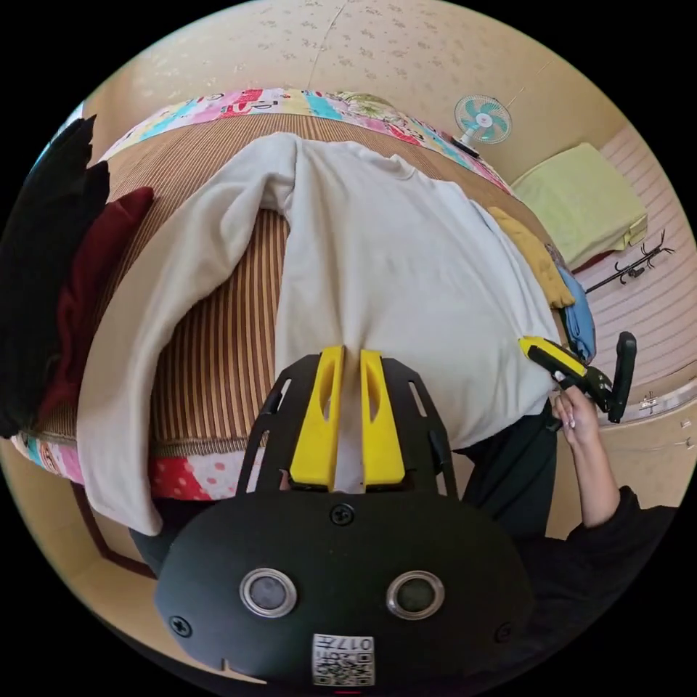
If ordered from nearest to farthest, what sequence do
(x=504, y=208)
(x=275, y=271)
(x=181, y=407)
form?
(x=181, y=407) → (x=275, y=271) → (x=504, y=208)

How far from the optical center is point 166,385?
0.15m

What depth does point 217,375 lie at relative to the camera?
0.17 meters

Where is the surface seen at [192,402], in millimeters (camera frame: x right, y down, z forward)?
(-150, 45, 159)

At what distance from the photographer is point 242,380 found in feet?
0.59

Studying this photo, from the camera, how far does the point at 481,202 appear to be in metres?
0.55

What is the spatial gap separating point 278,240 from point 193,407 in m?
0.23

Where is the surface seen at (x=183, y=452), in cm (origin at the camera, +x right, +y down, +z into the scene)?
(-15.9, 9.3, 14.4)

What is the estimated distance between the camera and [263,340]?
7.81 inches

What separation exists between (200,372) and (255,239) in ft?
0.60

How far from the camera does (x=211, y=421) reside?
16.0 cm

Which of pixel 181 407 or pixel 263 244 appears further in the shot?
pixel 263 244

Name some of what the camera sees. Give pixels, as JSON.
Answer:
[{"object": "white sticker", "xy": [343, 658]}]

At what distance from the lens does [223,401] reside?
169 millimetres

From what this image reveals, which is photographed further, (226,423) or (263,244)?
(263,244)

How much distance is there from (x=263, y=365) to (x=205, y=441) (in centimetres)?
9.4

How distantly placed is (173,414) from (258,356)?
107 mm

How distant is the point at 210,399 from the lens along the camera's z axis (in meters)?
0.17
